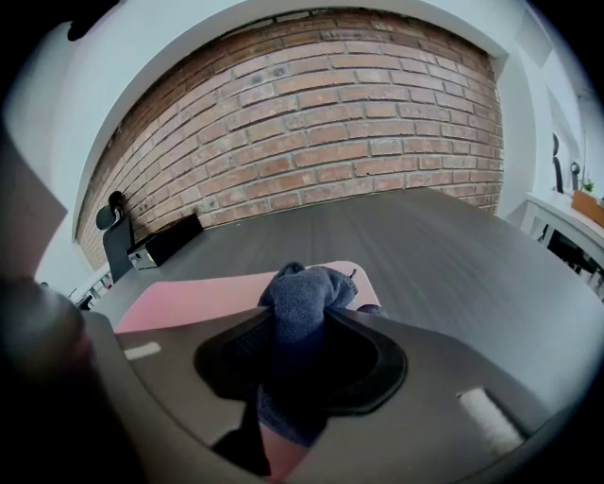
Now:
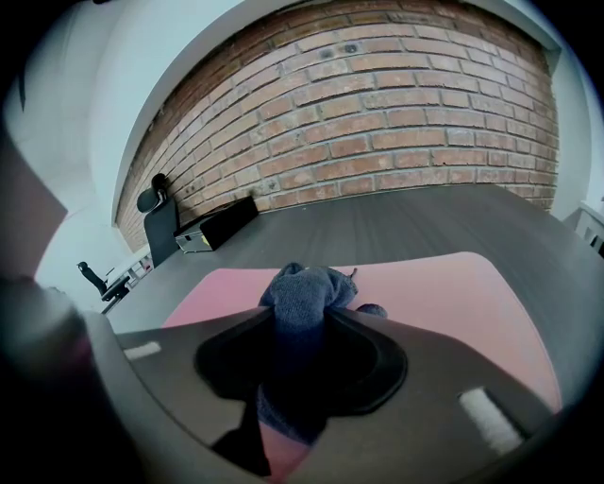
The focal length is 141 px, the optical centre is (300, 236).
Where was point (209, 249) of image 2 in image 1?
[155, 265]
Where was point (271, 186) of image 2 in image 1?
[211, 204]
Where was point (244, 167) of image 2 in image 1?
[188, 187]
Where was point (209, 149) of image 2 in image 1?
[158, 170]
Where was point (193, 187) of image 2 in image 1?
[146, 205]
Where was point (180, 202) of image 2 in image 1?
[135, 220]
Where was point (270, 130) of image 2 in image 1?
[207, 154]
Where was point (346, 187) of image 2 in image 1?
[276, 203]
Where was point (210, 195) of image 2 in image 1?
[161, 212]
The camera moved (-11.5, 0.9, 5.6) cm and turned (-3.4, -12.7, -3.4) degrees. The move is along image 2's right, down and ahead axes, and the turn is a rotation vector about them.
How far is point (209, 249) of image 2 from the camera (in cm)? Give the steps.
In image 1: (155, 265)
Lens distortion: too large to triangulate
Depth by eye ≈ 35.4 cm
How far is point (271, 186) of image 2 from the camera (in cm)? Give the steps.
In image 1: (211, 204)
Lens distortion: too large to triangulate
Depth by eye ≈ 48.8 cm
